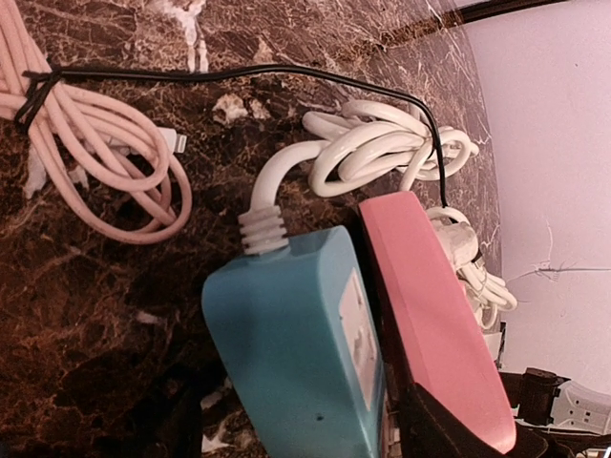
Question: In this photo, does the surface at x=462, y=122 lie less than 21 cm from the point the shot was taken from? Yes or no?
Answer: no

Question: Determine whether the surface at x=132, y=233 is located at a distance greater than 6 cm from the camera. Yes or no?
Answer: yes

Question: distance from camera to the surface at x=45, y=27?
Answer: 6.7 cm

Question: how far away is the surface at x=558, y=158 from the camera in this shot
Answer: 51.9 cm

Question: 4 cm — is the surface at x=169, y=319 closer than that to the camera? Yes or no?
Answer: no

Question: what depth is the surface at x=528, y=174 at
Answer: 56.9 cm

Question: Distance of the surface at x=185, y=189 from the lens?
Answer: 9.9 cm

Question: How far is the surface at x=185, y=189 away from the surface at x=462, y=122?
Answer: 39.9 cm

